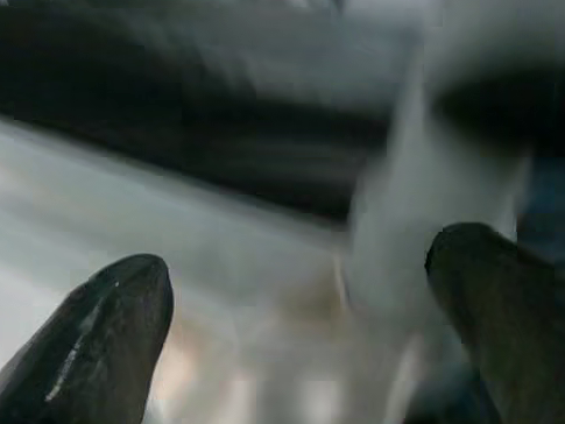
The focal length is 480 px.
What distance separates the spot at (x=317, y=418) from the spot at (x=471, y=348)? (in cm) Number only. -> 8.1
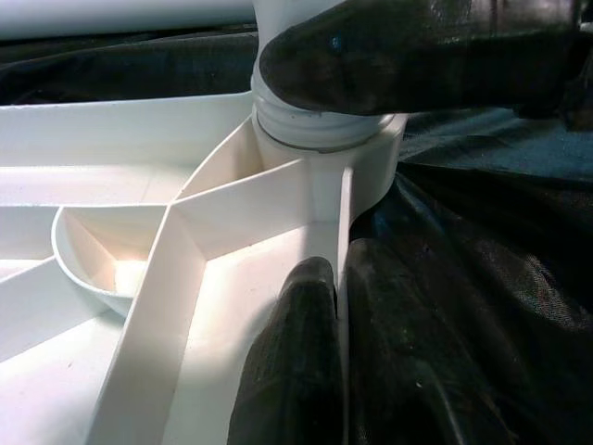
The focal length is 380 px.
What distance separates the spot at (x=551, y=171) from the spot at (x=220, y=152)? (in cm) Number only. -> 12.1
